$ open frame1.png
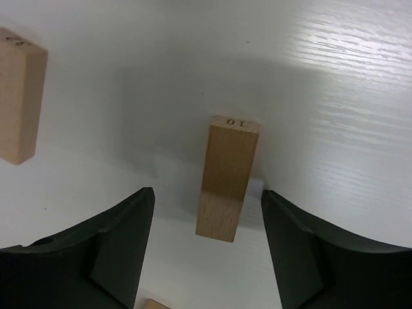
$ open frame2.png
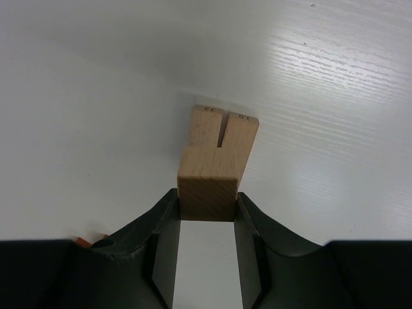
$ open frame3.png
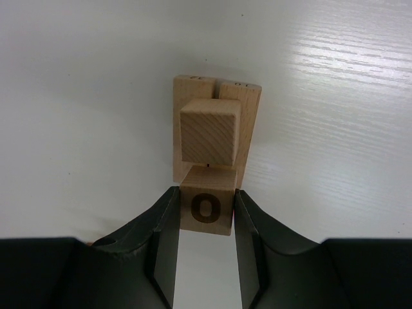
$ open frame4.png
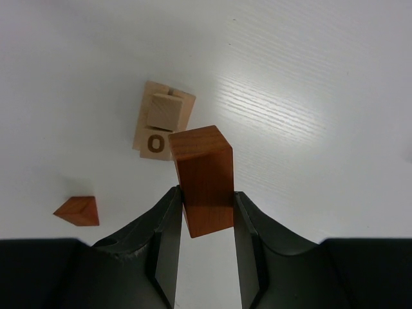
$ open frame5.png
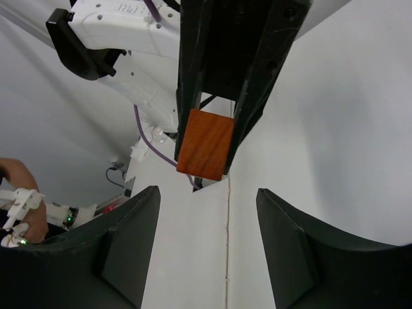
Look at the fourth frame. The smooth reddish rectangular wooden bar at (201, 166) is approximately 2.9 cm in width.
